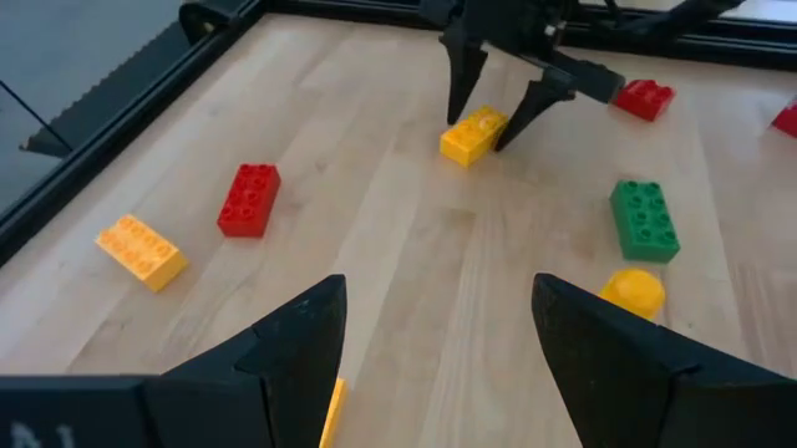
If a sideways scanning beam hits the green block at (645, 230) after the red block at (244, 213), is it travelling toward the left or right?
right
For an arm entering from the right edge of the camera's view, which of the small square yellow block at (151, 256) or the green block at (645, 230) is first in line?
the green block
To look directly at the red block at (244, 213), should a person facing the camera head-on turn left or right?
right
